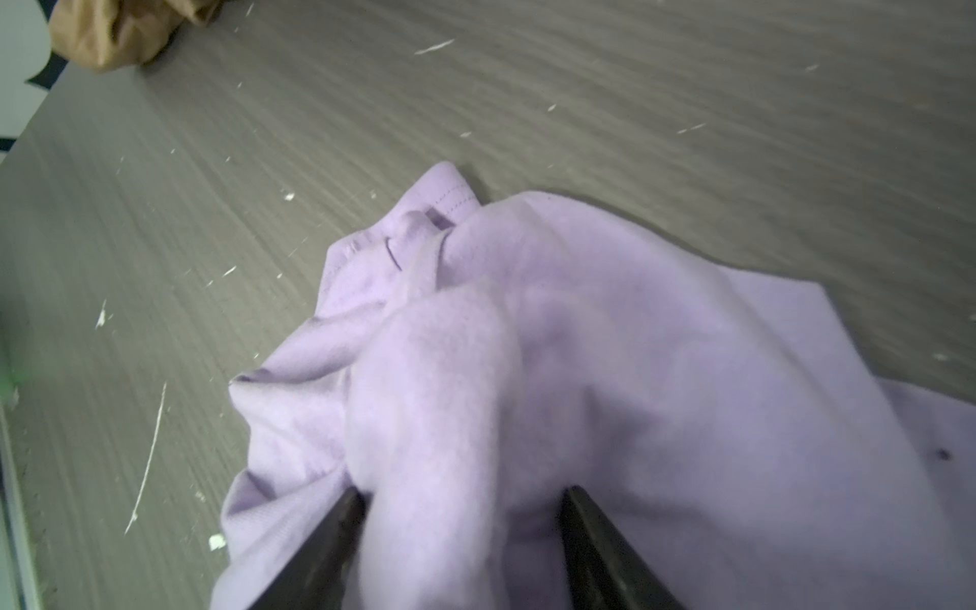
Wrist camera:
Specify the displacement of the fingertips to the tan-orange cloth at (x=107, y=34), resolved along the gripper's left-right, up-down and forward-back axes. Reply in plain English. Answer: To get to the tan-orange cloth at (x=107, y=34): 10.7 inches to the left, 5.7 inches up and 10.4 inches forward.
